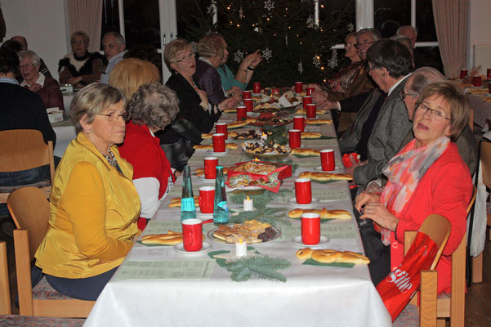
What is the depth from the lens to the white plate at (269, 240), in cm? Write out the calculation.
Edge pixels: (206, 237), (279, 237)
Physical size parallel to the image plane ≈ 24.0 cm
Size in pixels = 279 − 206 = 73 px
Focal length ≈ 550 px
Depth = focal length × physical size ÷ size in pixels = 550 × 24.0 ÷ 73 = 180.8 cm
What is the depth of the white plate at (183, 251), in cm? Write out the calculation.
Edge pixels: (174, 248), (211, 247)
Physical size parallel to the image plane ≈ 11.9 cm
Size in pixels = √((211 − 174)² + (248 − 247)²) = 37 px
Depth = focal length × physical size ÷ size in pixels = 550 × 11.9 ÷ 37 = 176.9 cm
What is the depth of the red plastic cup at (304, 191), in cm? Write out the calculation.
Edge pixels: (302, 178), (304, 204)
Physical size parallel to the image plane ≈ 10.3 cm
Size in pixels = √((304 − 302)² + (204 − 178)²) = 26 px
Depth = focal length × physical size ÷ size in pixels = 550 × 10.3 ÷ 26 = 217.9 cm
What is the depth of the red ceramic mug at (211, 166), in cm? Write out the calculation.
Edge pixels: (211, 156), (211, 179)
Physical size parallel to the image plane ≈ 10.7 cm
Size in pixels = 179 − 156 = 23 px
Depth = focal length × physical size ÷ size in pixels = 550 × 10.7 ÷ 23 = 255.9 cm
